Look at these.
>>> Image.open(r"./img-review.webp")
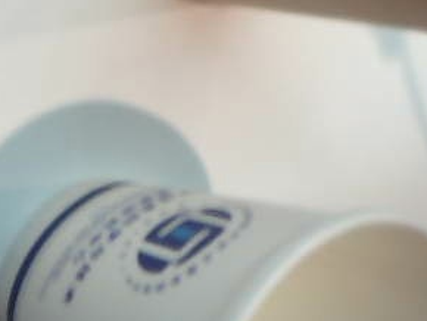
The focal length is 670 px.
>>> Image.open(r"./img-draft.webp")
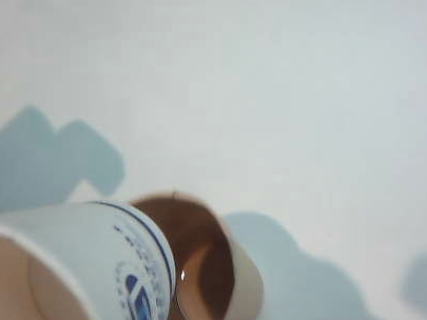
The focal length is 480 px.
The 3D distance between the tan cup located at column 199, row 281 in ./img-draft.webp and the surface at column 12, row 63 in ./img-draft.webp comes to 26.4 centimeters.
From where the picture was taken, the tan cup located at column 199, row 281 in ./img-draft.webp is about 29.0 centimeters away.
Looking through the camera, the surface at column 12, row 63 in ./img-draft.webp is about 41.5 centimeters away.
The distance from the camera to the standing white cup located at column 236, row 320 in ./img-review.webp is 9.4 centimeters.
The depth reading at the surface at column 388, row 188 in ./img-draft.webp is 27.8 centimeters.
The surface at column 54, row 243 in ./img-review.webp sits 14.4 centimeters from the camera.
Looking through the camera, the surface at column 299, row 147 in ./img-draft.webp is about 30.3 centimeters away.
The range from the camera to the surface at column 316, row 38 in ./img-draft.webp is 32.1 centimeters.
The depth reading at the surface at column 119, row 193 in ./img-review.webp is 14.8 centimeters.
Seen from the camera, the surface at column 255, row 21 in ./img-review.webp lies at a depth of 19.5 centimeters.
